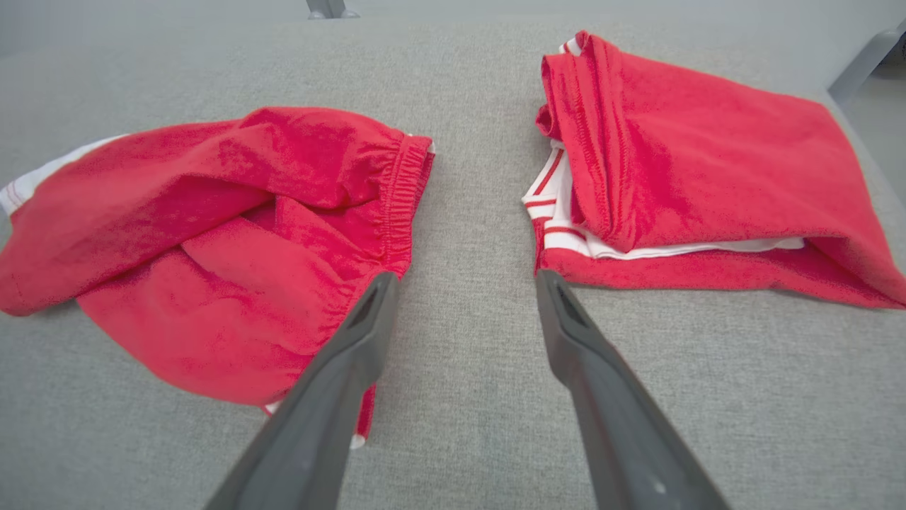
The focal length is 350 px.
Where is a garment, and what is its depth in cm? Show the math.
Location: (215, 231)
Endpoints: (171, 383), (228, 120)
Size in the image = sqrt((228 - 171)^2 + (383 - 120)^2) = 269 px
Real size ≈ 15.8 cm
Distance from the camera = focal length * real size / size in the image = 350 * 15.8 / 269 = 20.6 cm
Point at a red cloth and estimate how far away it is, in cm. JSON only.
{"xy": [712, 160], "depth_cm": 19.9}
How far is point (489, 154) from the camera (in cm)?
24.8
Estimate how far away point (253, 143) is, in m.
0.188
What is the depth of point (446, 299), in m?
0.201
